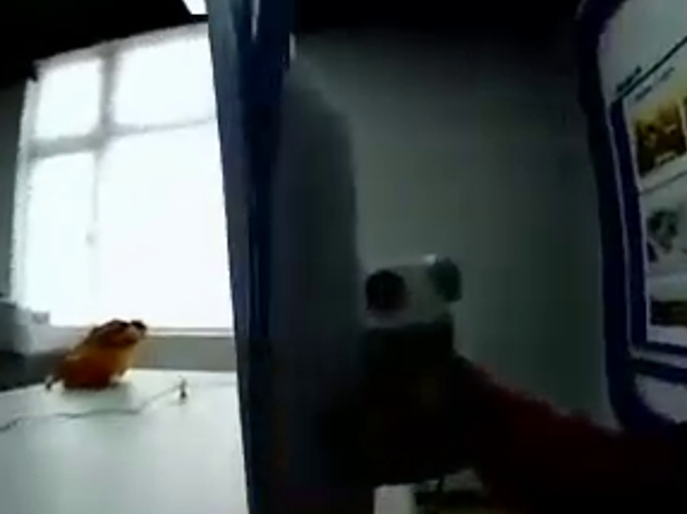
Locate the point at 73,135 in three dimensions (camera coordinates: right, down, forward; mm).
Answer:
(-1578, -768, 2650)

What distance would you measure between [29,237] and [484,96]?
2.703 meters

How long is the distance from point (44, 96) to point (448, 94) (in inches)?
95.88

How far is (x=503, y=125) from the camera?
2.487 m

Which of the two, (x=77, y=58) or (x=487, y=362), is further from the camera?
(x=77, y=58)

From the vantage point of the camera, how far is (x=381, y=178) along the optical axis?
8.199ft

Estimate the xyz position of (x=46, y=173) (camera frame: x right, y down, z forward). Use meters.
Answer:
(-1.753, -0.544, 2.634)

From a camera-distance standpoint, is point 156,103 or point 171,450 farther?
point 156,103

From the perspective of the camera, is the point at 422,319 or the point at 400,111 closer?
the point at 422,319

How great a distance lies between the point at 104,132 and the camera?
8.658 ft

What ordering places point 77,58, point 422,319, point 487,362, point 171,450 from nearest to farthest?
point 422,319
point 171,450
point 487,362
point 77,58

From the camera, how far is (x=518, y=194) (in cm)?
244.2

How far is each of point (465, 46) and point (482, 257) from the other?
114.4cm

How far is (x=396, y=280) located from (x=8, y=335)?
2.362 metres

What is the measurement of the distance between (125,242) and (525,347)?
7.060 ft

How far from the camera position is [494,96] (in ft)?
8.229

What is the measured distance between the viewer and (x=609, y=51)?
2048 millimetres

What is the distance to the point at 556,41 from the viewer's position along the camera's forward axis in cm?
252.6

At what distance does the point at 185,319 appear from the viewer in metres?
2.497

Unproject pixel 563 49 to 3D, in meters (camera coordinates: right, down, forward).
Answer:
(1.294, -1.184, 2.519)

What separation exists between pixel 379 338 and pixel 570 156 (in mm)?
2505

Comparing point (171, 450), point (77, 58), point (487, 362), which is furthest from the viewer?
point (77, 58)

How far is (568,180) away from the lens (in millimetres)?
2432
